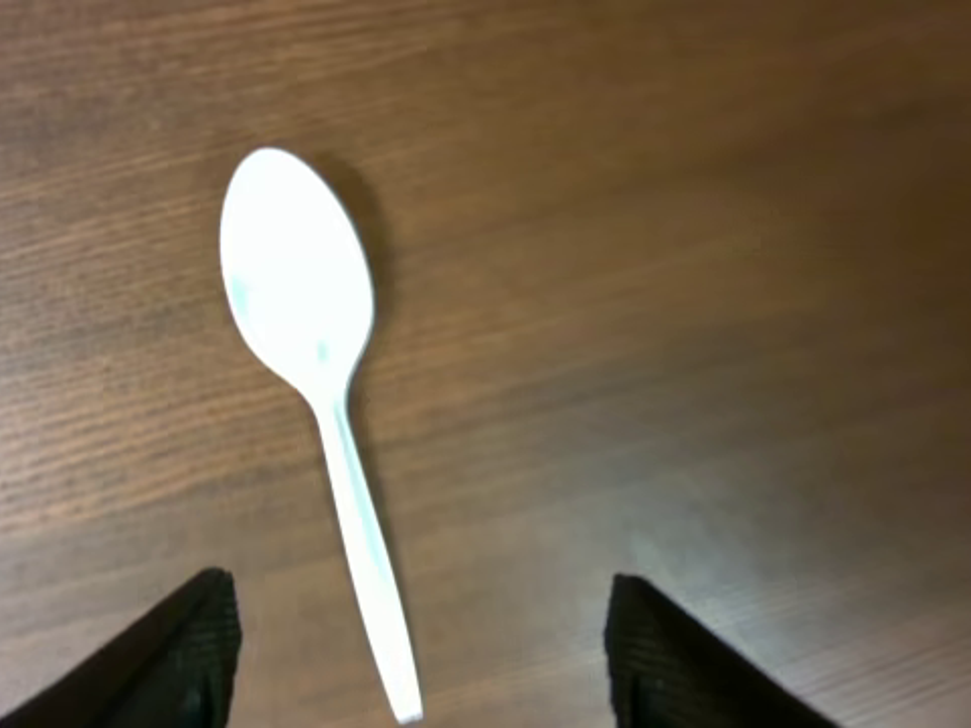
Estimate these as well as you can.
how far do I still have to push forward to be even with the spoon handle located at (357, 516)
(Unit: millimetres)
about 82 millimetres
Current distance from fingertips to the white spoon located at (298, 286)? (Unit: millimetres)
about 99 millimetres
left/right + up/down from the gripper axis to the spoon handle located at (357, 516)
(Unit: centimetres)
left by 1.9 centimetres, down by 4.8 centimetres
